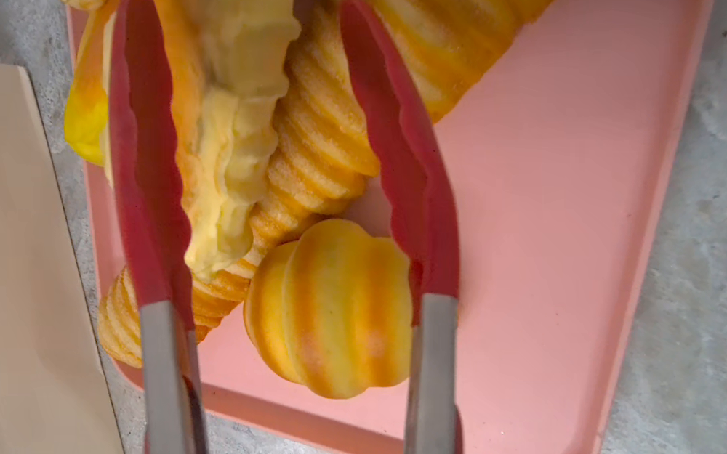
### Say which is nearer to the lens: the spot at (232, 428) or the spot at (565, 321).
spot at (565, 321)

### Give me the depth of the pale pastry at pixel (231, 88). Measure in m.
0.160

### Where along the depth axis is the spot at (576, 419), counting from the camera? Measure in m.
0.201

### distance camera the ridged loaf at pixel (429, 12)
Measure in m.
0.176

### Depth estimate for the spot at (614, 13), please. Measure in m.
0.186

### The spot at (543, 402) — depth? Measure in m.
0.205

